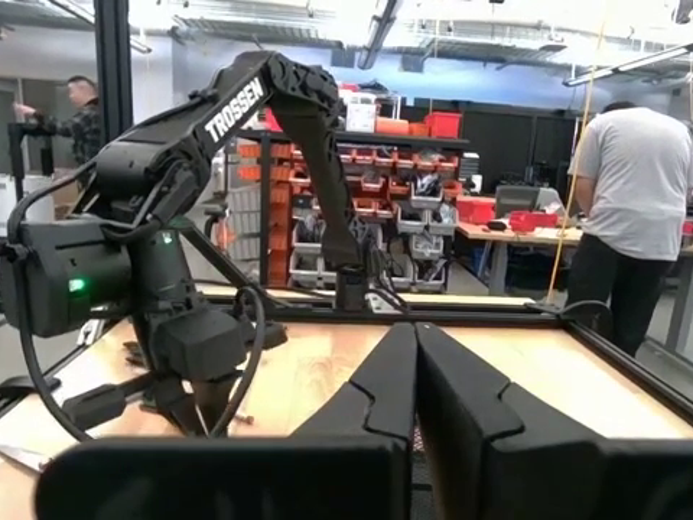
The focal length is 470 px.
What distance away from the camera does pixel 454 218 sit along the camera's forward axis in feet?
7.245

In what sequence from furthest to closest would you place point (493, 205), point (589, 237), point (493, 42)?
point (493, 42) → point (493, 205) → point (589, 237)

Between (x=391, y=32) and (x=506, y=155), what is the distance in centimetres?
170.1

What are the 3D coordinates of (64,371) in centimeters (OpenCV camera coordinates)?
(-32.6, 13.0, 55.2)

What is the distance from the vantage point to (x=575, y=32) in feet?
13.467

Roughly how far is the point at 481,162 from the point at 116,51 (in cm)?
348.4

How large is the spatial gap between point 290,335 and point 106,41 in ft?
1.573

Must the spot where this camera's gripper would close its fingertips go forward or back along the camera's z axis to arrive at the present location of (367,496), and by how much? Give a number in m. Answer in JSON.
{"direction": "back", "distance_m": 0.074}

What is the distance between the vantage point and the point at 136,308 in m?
0.364

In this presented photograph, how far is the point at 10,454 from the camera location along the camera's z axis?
1.313ft

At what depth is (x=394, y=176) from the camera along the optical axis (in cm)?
220.0

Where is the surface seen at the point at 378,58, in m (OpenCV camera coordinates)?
(0.332, -2.021, 4.669)

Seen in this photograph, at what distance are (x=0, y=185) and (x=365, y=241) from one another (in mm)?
3736

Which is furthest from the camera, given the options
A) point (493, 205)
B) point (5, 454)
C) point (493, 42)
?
point (493, 42)

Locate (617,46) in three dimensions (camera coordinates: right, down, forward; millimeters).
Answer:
(2592, -2037, 4321)

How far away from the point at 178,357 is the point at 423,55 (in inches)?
190.53

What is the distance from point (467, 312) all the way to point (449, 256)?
1538 mm

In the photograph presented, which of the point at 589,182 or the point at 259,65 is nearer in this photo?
the point at 259,65

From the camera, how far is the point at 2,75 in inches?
167.39

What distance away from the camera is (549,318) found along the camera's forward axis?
0.767 metres

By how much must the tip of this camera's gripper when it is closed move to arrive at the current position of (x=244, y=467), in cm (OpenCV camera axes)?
(-2.3, -0.3, -7.3)

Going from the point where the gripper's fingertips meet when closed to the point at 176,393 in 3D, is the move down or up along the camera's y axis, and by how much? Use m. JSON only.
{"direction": "down", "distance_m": 0.085}

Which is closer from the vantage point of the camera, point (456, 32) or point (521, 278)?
point (521, 278)

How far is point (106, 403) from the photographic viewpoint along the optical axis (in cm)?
33.2

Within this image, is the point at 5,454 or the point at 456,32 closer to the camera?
the point at 5,454

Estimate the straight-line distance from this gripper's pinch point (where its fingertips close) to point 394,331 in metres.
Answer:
0.011

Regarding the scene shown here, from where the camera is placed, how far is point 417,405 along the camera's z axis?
0.087 meters
